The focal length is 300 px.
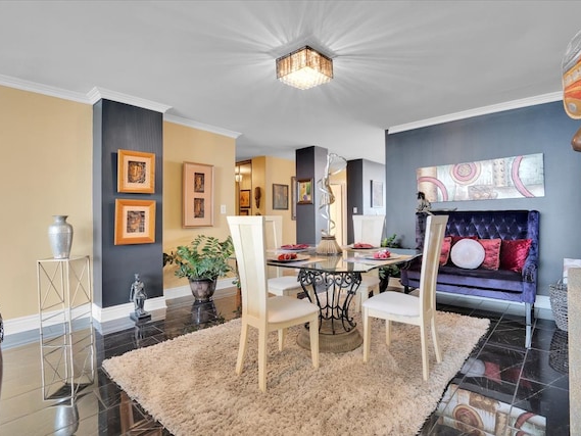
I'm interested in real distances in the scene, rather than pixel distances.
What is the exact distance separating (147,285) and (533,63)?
14.6ft

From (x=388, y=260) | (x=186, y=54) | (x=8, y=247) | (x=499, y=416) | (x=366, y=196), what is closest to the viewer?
(x=499, y=416)

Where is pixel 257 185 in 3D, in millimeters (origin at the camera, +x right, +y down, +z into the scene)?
(-696, -715, 6672)

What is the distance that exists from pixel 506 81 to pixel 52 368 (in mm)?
4641

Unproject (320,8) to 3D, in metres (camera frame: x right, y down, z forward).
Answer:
(0.19, -1.31, 1.90)

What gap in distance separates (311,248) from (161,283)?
194 centimetres

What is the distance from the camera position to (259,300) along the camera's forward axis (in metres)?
1.90

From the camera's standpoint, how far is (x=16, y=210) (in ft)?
9.95

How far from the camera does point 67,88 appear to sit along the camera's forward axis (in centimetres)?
320

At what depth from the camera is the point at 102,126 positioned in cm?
329

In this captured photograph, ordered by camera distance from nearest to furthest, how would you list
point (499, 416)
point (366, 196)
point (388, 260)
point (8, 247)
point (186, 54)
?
point (499, 416), point (388, 260), point (186, 54), point (8, 247), point (366, 196)

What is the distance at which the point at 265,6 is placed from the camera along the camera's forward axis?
1.91m

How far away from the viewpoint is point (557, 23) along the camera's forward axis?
2.00m

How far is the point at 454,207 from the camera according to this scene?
13.1 ft

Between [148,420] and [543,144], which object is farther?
[543,144]

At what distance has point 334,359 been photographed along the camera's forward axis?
220cm

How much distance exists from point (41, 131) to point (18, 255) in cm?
124

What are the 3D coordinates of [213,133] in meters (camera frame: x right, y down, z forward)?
(-1.13, -1.27, 4.62)

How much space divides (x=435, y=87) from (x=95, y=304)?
14.1 ft

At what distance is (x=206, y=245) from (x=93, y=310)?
140 cm

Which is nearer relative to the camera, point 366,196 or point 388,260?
point 388,260

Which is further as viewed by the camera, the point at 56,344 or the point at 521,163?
the point at 521,163

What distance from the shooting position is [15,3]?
1.94 metres
